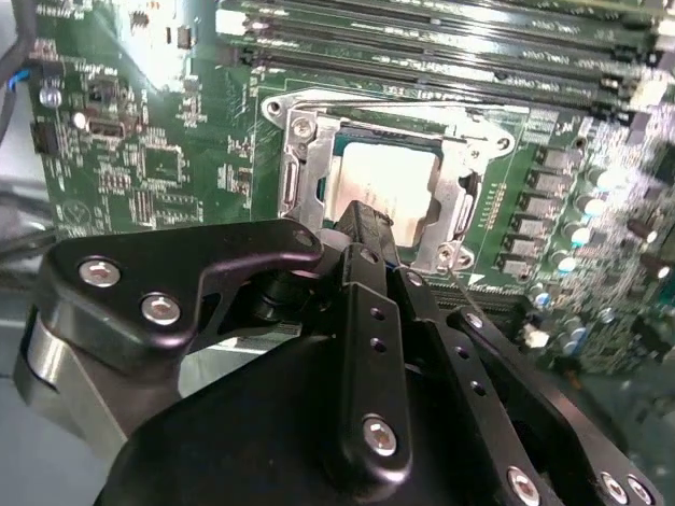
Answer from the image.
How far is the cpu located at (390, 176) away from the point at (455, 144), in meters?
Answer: 0.029 m
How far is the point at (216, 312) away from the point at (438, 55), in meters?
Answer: 0.127 m
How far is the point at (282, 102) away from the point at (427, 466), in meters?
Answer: 0.140 m
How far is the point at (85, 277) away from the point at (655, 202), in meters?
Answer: 0.223 m
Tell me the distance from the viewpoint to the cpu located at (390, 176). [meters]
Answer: 0.176 m
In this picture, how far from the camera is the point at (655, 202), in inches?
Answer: 7.5 in
